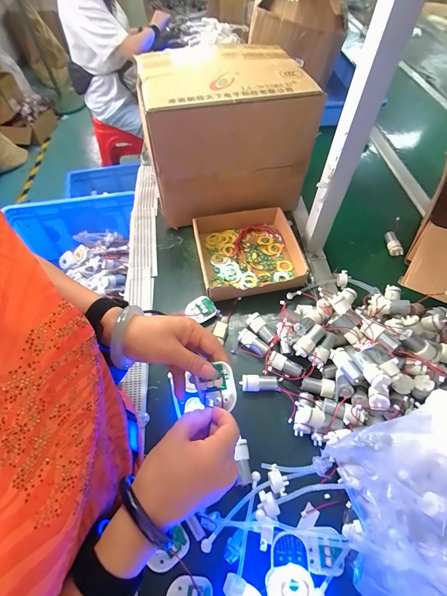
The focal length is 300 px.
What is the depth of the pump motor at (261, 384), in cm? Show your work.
Edge pixels: (239, 383), (278, 383)
Actual size ~ 6.8 cm
Apparent size = 278 - 239 = 39 px
Depth = focal length * actual size / apparent size = 300 * 6.8 / 39 = 52.3 cm
